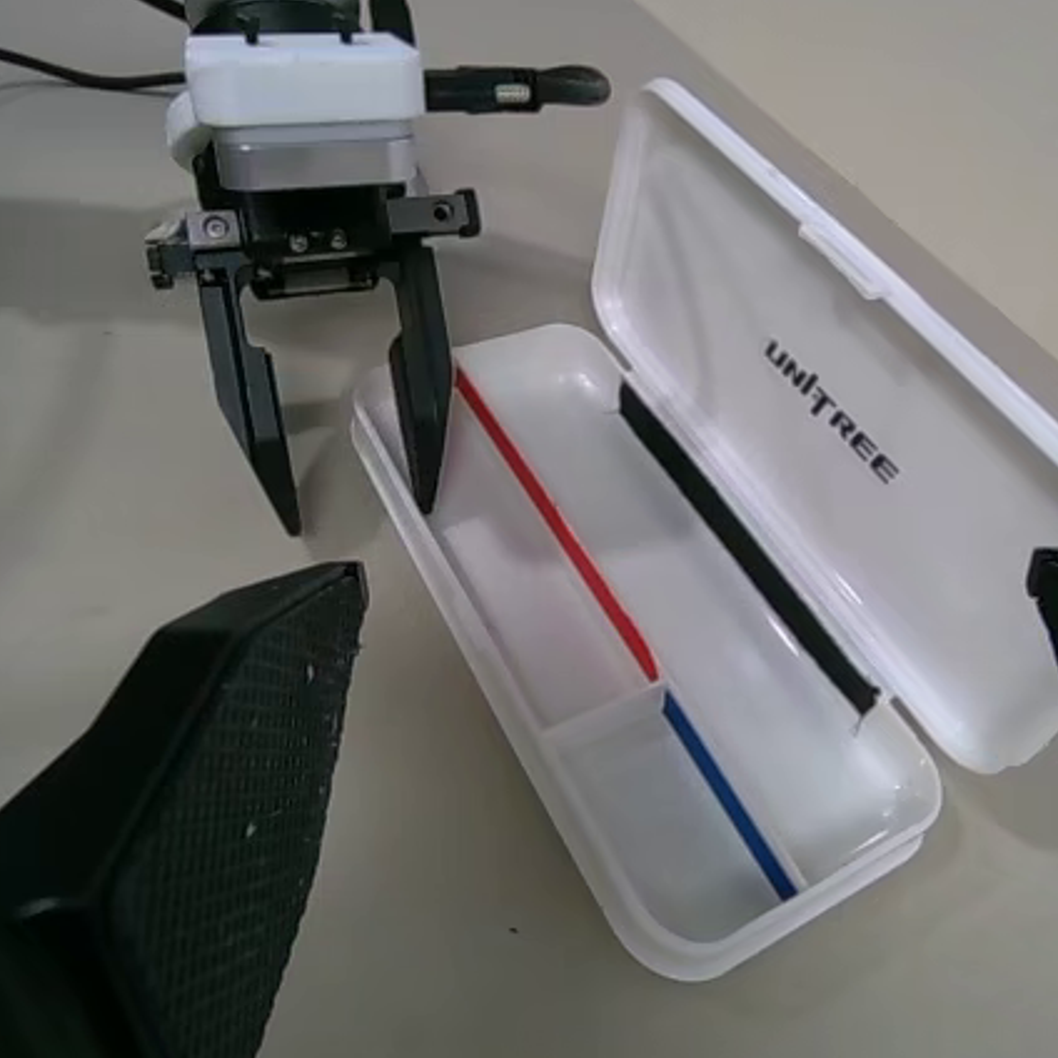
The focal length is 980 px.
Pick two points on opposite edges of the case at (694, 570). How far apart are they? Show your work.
Physical span ≈ 14.5 cm
Edge pixels: (518, 755), (938, 318)
Span in pixels = √((938 - 518)² + (755 - 318)²) = 606 px
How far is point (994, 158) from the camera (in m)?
0.50
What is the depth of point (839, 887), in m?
0.23
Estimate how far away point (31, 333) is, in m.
0.31
